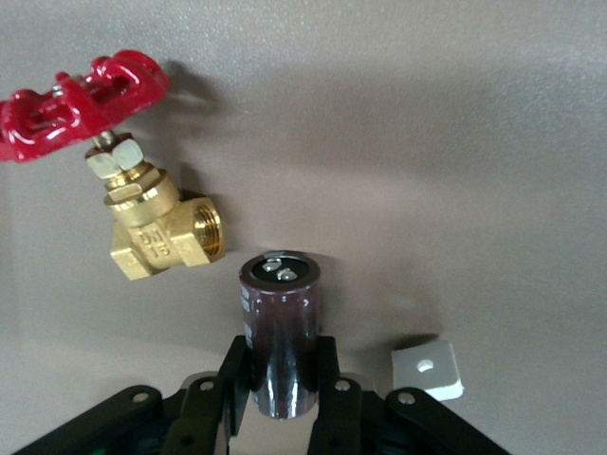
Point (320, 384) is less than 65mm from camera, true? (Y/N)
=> N
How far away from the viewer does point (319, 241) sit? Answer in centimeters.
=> Point (319, 241) sits about 14.5cm away.
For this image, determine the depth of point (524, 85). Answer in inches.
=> It's roughly 4.6in from the lens.
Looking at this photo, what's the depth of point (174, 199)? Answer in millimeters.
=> Close to 126mm.
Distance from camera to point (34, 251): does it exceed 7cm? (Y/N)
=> Y
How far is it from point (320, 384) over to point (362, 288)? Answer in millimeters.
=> I get 43mm.
